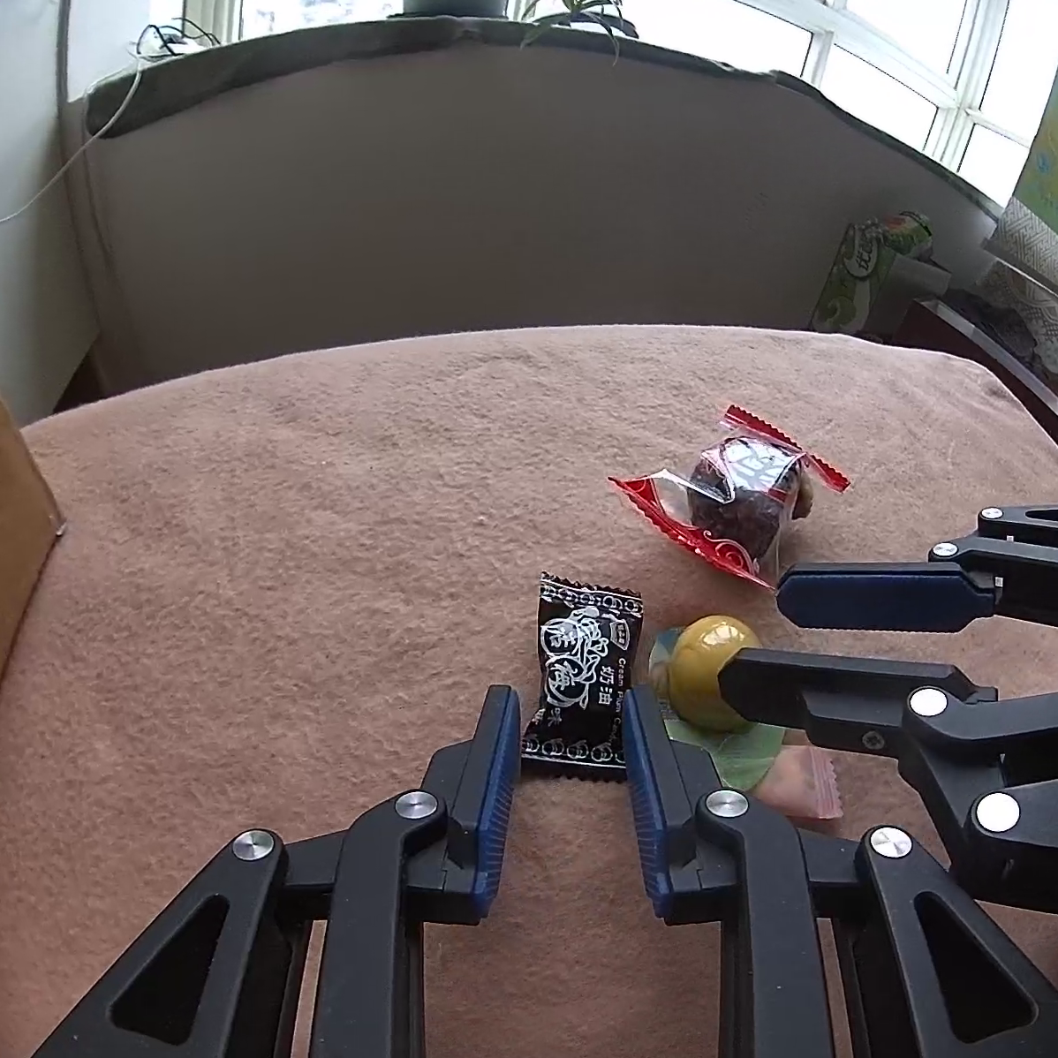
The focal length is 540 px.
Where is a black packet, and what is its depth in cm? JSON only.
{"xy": [588, 627], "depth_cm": 13.2}
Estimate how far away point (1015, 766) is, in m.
0.06
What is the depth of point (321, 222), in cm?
47.5
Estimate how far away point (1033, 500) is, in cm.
23.9
